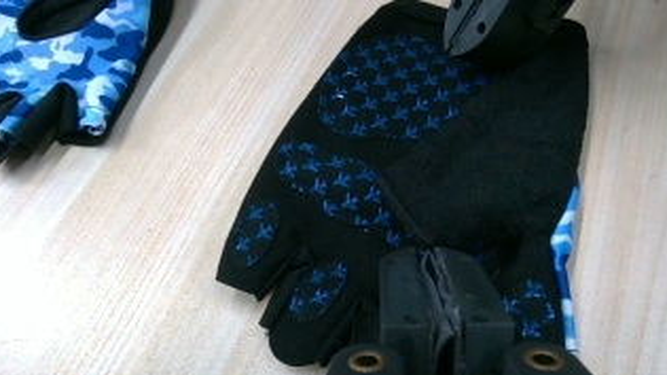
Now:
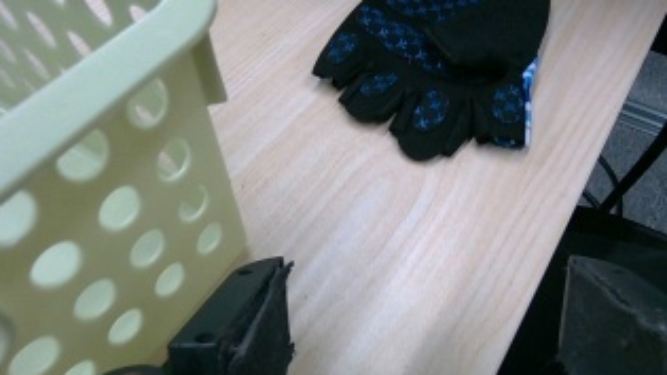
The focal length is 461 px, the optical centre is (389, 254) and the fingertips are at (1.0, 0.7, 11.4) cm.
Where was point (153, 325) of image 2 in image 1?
out of view
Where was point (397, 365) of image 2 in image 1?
out of view
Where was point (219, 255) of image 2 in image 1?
out of view
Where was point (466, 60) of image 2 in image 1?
[447, 236]
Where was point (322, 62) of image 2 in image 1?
[228, 267]
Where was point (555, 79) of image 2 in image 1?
[606, 205]
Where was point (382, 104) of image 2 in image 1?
[321, 338]
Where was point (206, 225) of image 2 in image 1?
out of view
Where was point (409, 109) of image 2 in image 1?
[365, 336]
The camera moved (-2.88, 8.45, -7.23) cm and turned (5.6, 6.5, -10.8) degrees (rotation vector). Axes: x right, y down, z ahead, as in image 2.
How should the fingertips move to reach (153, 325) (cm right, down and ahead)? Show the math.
In image 1: out of view, so can't triangulate
Estimated depth ≈ 12.0 cm
Right of the camera = (x − centre x) × depth / focal length = (153 − 389) × 12.0 / 461 = -6.1 cm
Down from the camera = (y − centre y) × depth / focal length = (325 − 254) × 12.0 / 461 = 1.8 cm
From the fingertips = (right, down, depth) − fingertips = (-6.1, 1.8, 12.0) − (1.0, 0.7, 11.4) = (-7.1, 1.1, 0.6) cm
Between the fingers? no
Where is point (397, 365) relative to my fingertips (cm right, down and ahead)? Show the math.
In image 1: out of view, so can't triangulate
Estimated depth ≈ 13.1 cm
Right of the camera = (x − centre x) × depth / focal length = (397 − 389) × 13.1 / 461 = 0.2 cm
Down from the camera = (y − centre y) × depth / focal length = (365 − 254) × 13.1 / 461 = 3.2 cm
From the fingertips = (right, down, depth) − fingertips = (0.2, 3.2, 13.1) − (1.0, 0.7, 11.4) = (-0.8, 2.5, 1.7) cm
Between the fingers? no
